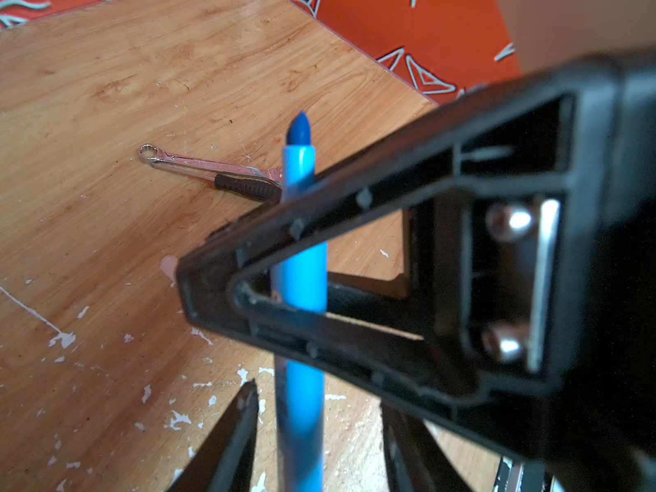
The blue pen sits 0.6 inches from the gripper's fingertips.
